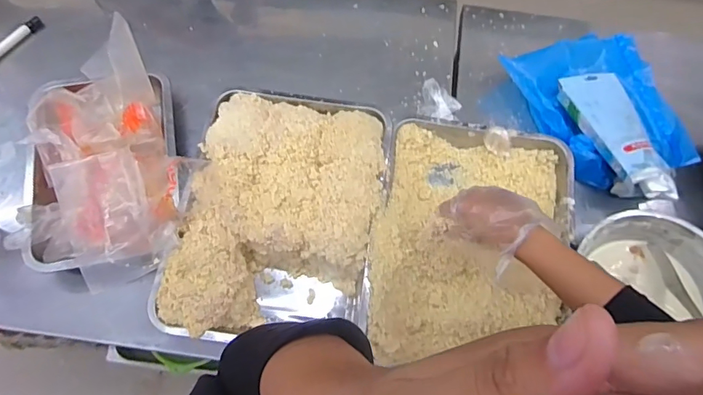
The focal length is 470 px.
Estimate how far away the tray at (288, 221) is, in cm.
68.2
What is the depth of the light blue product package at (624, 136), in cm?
72.9
